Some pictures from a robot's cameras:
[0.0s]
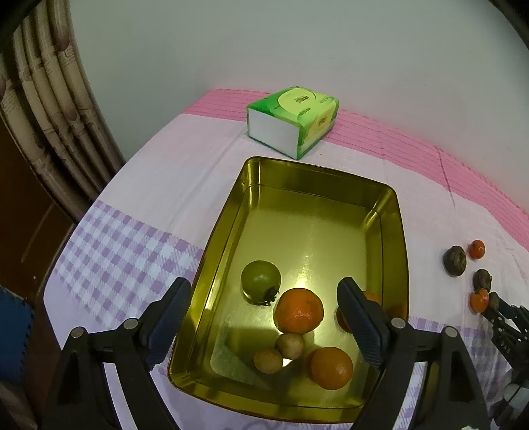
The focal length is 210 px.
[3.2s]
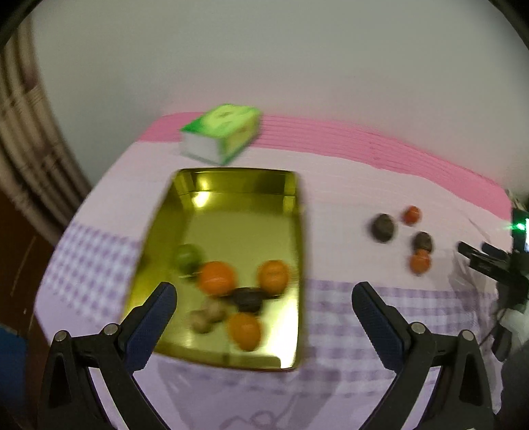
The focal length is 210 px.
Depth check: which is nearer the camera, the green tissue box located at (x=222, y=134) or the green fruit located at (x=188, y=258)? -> green fruit
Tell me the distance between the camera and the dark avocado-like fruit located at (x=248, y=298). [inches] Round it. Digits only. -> 8
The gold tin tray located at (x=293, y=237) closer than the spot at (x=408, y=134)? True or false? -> True
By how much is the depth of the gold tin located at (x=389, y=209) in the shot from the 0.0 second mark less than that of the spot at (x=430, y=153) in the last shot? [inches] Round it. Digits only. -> 9
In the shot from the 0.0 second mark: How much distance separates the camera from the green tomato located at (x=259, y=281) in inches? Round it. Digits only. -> 6
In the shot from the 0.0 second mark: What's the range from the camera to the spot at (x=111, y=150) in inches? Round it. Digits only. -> 32
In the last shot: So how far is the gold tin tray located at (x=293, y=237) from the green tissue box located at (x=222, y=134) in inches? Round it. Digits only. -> 8
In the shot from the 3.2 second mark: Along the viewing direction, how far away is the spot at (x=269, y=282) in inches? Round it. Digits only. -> 8
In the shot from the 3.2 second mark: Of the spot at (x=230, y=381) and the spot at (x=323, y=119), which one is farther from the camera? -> spot at (x=323, y=119)
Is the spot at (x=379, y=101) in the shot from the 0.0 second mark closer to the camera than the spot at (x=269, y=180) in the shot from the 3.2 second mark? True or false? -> False
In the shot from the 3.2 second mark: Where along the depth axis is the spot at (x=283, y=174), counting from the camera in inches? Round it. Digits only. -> 11
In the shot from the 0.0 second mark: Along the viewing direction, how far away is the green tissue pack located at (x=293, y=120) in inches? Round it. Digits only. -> 10
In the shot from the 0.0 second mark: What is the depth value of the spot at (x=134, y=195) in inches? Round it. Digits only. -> 10
